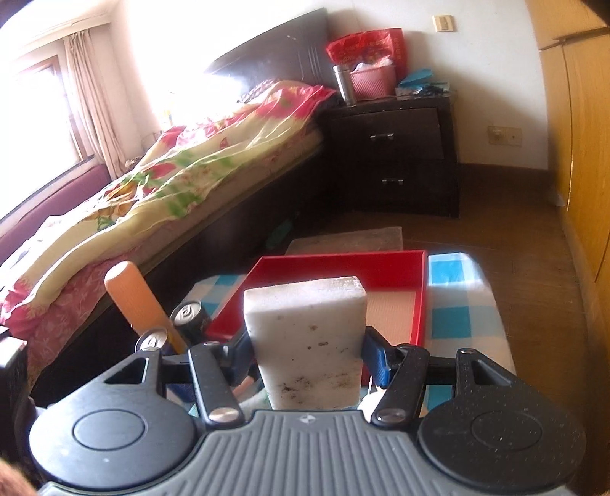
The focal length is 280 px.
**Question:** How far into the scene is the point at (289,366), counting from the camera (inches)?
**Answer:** Close to 5.0 in.

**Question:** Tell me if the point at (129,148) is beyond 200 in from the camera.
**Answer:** no

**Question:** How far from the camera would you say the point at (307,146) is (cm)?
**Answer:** Its depth is about 105.7 cm.

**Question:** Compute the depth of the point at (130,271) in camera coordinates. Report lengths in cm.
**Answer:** The point at (130,271) sits about 34.4 cm away.

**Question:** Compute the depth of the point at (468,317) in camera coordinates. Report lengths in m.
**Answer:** It's 0.342 m away.

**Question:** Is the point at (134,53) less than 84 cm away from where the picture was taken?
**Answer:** no

